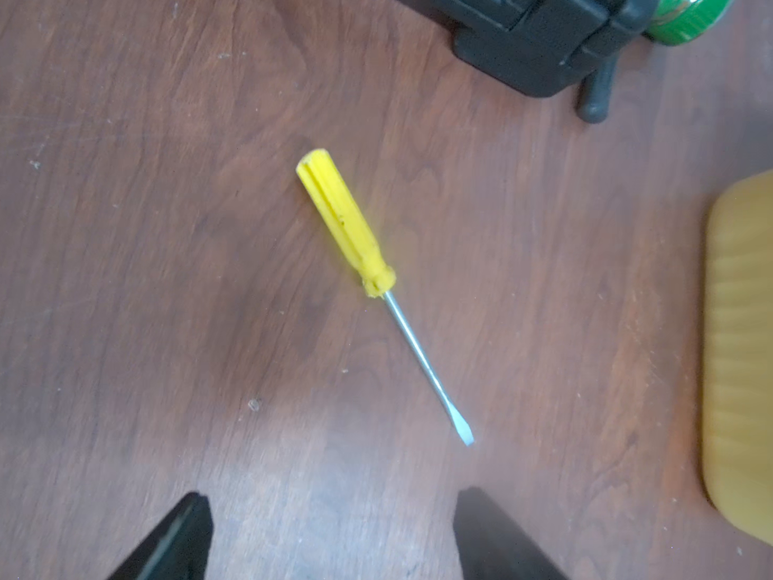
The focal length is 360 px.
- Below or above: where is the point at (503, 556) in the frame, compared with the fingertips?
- below
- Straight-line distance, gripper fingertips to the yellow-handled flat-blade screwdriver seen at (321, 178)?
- 4.7 inches
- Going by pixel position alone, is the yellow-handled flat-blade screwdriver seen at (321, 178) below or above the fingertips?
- above
